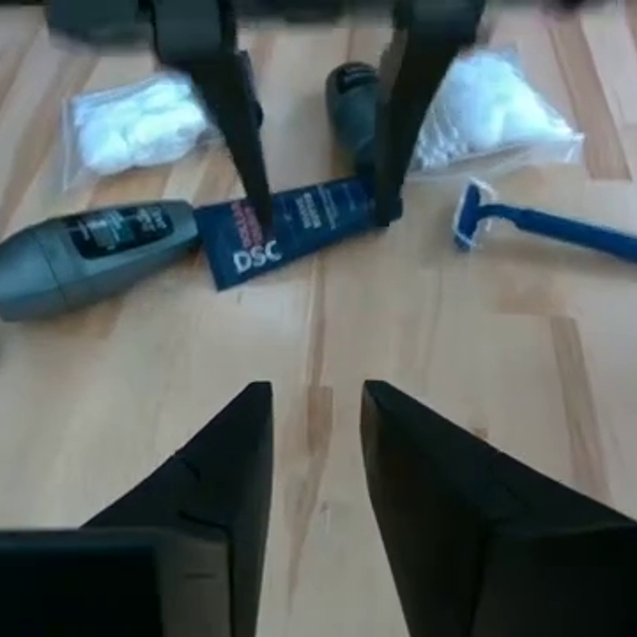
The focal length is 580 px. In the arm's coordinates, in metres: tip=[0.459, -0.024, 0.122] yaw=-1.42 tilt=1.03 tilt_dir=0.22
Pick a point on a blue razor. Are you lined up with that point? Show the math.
Blue razor: pixel (577, 234)
Going straight down, the gripper lands at: (343, 583)
Error right in the picture ≈ 0.126 m
Error up in the picture ≈ 0.153 m
Picture right, in the arm's axes = (cos(yaw), sin(yaw)) = (cos(-1.42), sin(-1.42)) = (0.150, -0.989)
Picture up, in the arm's axes = (-sin(yaw), cos(yaw)) = (0.989, 0.150)
Move = error right · picture right + error up · picture up = 0.126 · (0.150, -0.989) + 0.153 · (0.989, 0.150) = (0.170, -0.102) m
New position = tip + move = (0.459, -0.024) + (0.170, -0.102) = (0.629, -0.126) m
Length of the move = √(0.170² + (-0.102)²) = 0.198 m
Lined up (within 0.02 m)? 0.198 ≥ 0.02, so no
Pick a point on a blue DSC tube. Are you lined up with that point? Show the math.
Blue DSC tube: pixel (285, 227)
Going straight down, the gripper lands at: (343, 583)
Error right in the picture ≈ -0.017 m
Error up in the picture ≈ 0.162 m
Picture right, in the arm's axes = (cos(yaw), sin(yaw)) = (cos(-1.42), sin(-1.42)) = (0.150, -0.989)
Picture up, in the arm's axes = (-sin(yaw), cos(yaw)) = (0.989, 0.150)
Move = error right · picture right + error up · picture up = -0.017 · (0.150, -0.989) + 0.162 · (0.989, 0.150) = (0.158, 0.041) m
New position = tip + move = (0.459, -0.024) + (0.158, 0.041) = (0.617, 0.017) m
Length of the move = √(0.158² + 0.041²) = 0.163 m
Lined up (within 0.02 m)? 0.163 ≥ 0.02, so no
